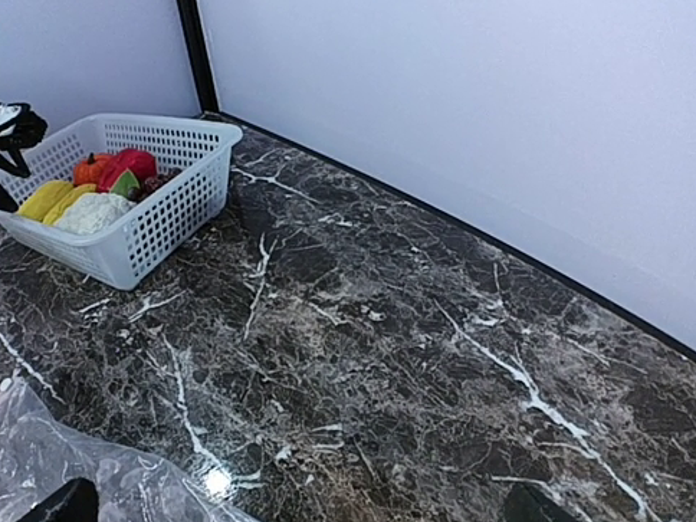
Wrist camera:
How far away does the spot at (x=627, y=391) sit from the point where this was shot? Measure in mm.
375 mm
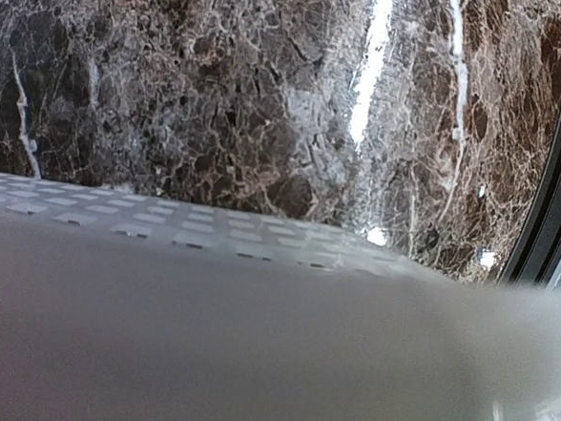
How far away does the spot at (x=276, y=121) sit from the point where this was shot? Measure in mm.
108 mm
